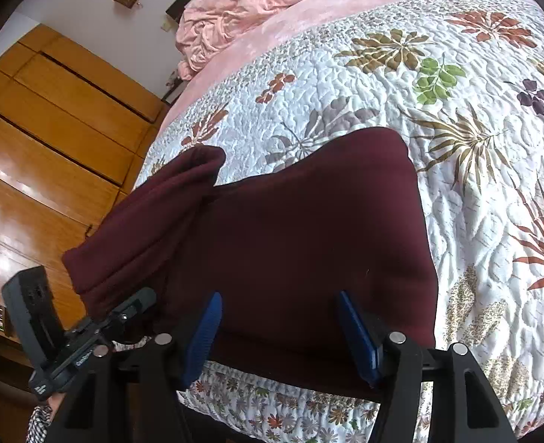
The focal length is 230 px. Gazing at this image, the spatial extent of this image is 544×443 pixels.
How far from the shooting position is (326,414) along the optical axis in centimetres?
10.8

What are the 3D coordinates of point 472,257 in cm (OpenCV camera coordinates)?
(12.1, 2.0, 9.8)

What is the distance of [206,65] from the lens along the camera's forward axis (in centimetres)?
97.8

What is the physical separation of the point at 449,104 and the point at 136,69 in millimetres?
2571

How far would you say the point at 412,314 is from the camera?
9.0 centimetres

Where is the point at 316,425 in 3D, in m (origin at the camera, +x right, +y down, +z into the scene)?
(0.029, 0.136, 0.107)

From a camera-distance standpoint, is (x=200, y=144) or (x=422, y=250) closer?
(x=422, y=250)

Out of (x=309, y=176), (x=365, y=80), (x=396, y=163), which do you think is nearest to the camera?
(x=396, y=163)

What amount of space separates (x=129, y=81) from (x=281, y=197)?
252.9cm

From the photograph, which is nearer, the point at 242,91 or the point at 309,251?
the point at 309,251

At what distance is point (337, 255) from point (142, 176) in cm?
73.2

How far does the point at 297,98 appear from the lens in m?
0.280

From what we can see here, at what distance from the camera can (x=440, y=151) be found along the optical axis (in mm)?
135

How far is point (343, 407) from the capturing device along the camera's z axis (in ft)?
0.343

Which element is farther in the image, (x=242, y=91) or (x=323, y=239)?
(x=242, y=91)

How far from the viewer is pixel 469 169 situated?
0.376 ft

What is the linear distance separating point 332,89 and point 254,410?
1.121ft

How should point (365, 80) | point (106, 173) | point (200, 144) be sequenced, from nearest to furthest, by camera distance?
point (365, 80) < point (200, 144) < point (106, 173)

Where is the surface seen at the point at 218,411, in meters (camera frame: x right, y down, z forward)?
(-0.054, 0.181, 0.161)

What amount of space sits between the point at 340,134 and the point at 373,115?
0.132 feet

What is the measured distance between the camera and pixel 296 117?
0.858 ft

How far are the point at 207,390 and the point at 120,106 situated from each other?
232.1 centimetres

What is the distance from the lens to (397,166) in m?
0.118
